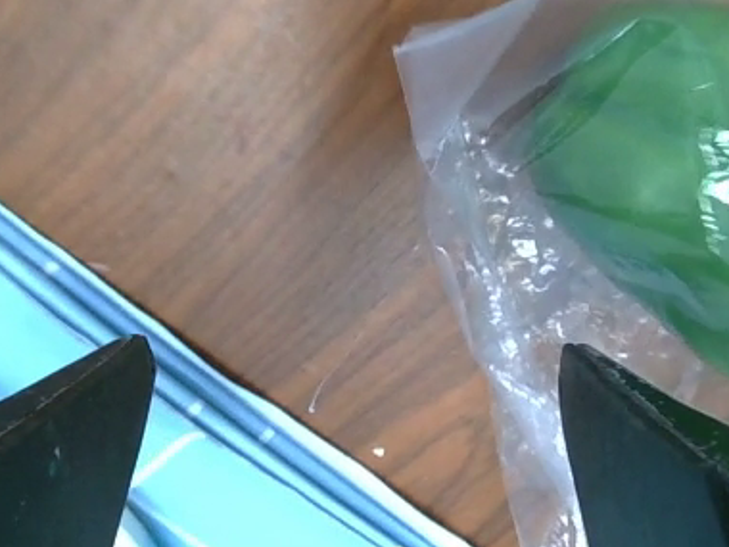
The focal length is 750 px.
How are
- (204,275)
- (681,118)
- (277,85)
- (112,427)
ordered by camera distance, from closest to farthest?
(112,427) → (681,118) → (277,85) → (204,275)

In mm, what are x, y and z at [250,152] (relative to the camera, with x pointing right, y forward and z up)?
(-31, 201, 33)

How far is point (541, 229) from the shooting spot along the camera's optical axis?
0.198m

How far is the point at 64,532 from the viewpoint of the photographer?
0.111 m

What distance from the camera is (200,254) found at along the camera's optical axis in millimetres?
217

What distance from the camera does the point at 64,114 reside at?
202mm

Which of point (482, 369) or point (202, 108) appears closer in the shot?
point (202, 108)

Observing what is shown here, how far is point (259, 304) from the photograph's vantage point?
22.2 cm

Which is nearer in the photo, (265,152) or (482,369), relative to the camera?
(265,152)

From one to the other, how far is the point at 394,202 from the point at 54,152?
95 mm

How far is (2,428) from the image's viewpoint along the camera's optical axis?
98mm

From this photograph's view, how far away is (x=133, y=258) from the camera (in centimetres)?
22.0

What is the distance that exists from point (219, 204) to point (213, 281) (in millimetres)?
24

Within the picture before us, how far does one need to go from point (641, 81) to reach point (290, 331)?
0.393ft

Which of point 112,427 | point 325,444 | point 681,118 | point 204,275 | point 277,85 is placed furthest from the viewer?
point 325,444

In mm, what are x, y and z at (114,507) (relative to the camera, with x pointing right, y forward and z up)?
(-43, 131, -40)

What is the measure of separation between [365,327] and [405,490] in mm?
62

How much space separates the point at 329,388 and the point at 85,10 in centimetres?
12.6

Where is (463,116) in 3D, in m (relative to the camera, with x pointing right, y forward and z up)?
(0.025, 0.189, 0.040)

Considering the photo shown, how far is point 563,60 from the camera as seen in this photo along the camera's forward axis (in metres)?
0.179

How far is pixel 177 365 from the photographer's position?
0.230 meters

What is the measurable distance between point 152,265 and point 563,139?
0.121 m
